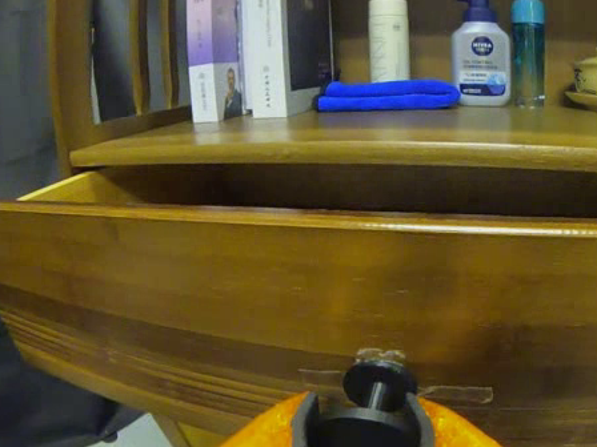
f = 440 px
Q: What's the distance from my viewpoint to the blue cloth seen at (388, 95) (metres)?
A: 0.386 m
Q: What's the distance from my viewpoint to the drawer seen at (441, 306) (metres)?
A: 0.127 m
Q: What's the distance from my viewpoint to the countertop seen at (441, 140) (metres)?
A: 0.225 m
